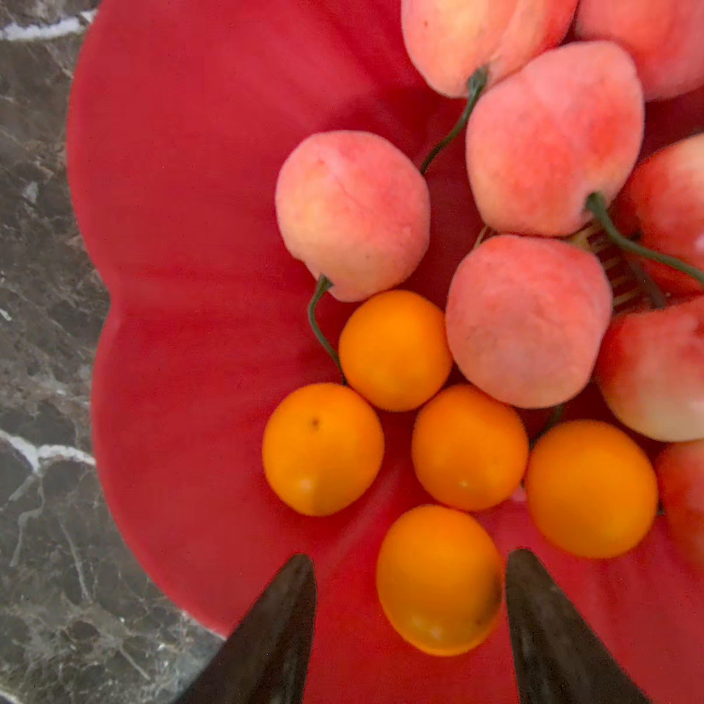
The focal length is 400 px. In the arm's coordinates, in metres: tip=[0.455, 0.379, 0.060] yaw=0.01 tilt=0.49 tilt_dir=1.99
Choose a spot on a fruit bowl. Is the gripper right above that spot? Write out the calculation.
Fruit bowl: pixel (206, 84)
Where the gripper would land: (412, 575)
Gap right in the image ≈ -0.057 m
Gap up in the image ≈ 0.116 m
Image right, in the arm's axes = (cos(yaw), sin(yaw)) = (cos(0.01), sin(0.01)) = (1.000, 0.010)
Image up, in the arm's axes = (-sin(yaw), cos(yaw)) = (-0.010, 1.000)
Move = gap right × image right + gap up × image up = -0.057 × (1.000, 0.010) + 0.116 × (-0.010, 1.000) = (-0.058, 0.115) m
New position = tip + move = (0.455, 0.379) + (-0.058, 0.115) = (0.397, 0.494) m
Distance to move = √((-0.058)² + 0.115²) = 0.129 m
Lined up (within 0.02 m)? 0.129 ≥ 0.02, so no
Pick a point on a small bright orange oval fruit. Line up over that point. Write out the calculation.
Small bright orange oval fruit: pixel (437, 561)
Where the gripper would land: (412, 575)
Gap right in the image ≈ 0.005 m
Gap up in the image ≈ 0.003 m
Image right, in the arm's axes = (cos(yaw), sin(yaw)) = (cos(0.01), sin(0.01)) = (1.000, 0.010)
Image up, in the arm's axes = (-sin(yaw), cos(yaw)) = (-0.010, 1.000)
Move = gap right × image right + gap up × image up = 0.005 × (1.000, 0.010) + 0.003 × (-0.010, 1.000) = (0.005, 0.003) m
New position = tip + move = (0.455, 0.379) + (0.005, 0.003) = (0.460, 0.382) m
Distance to move = √(0.005² + 0.003²) = 0.006 m
Lined up before the move (within 0.02 m)? 0.006 < 0.02, so yes
